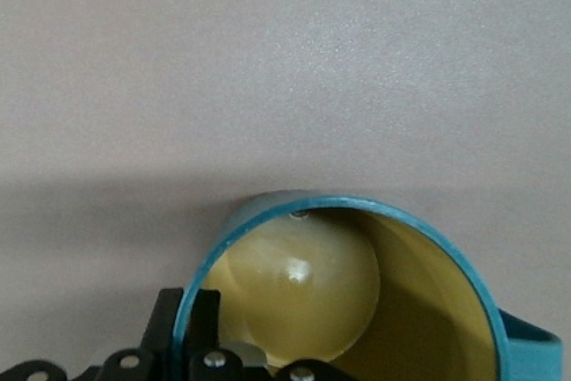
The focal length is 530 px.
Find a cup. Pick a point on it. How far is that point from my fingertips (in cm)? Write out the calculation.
Where the fingertips would meet: at (187, 319), depth ≈ 16.4 cm
Cup: at (343, 281), depth ≈ 20.8 cm
Forward = object depth - fingertip depth = 20.8 - 16.4 = 4.4 cm
Right of the fingertips ≈ 5.9 cm
Down from the fingertips ≈ 0.1 cm
Straight-line distance = √(forward² + right² + down²) = √(4.4² + 5.9² + 0.1²) = 7.4 cm
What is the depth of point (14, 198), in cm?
23.1
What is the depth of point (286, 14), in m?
0.220
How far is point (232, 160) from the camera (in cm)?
22.2
